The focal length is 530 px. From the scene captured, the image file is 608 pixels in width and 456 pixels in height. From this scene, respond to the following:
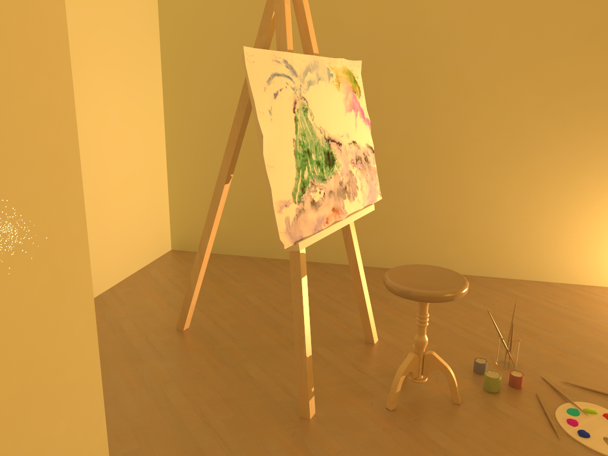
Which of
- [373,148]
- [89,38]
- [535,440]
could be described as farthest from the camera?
[89,38]

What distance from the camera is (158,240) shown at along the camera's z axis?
411cm

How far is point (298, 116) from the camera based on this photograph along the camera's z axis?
2.09 meters

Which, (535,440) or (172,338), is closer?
(535,440)

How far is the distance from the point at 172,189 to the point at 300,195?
7.82 feet

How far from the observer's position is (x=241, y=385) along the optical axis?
7.82 ft

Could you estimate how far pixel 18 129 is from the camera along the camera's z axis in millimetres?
759

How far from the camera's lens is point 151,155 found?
3.91m

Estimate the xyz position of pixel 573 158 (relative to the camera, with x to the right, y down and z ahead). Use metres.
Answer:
(1.78, -0.46, 3.48)

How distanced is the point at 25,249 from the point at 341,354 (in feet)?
6.79

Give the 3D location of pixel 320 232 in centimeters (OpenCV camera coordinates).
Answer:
(7, 2, 214)

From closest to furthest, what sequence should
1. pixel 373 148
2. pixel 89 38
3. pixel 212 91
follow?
pixel 373 148 → pixel 89 38 → pixel 212 91

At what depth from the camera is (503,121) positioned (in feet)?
11.5

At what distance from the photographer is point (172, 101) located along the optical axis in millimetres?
4008

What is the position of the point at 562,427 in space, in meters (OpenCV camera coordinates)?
(1.03, 0.80, 2.11)

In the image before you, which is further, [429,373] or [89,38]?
[89,38]

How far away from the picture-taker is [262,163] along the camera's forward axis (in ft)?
13.0

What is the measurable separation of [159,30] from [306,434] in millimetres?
3111

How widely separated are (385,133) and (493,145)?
73 cm

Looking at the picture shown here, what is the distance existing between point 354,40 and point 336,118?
4.75ft

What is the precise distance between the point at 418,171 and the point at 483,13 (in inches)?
43.0

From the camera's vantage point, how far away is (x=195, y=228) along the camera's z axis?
13.9 ft

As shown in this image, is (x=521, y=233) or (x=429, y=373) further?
(x=521, y=233)
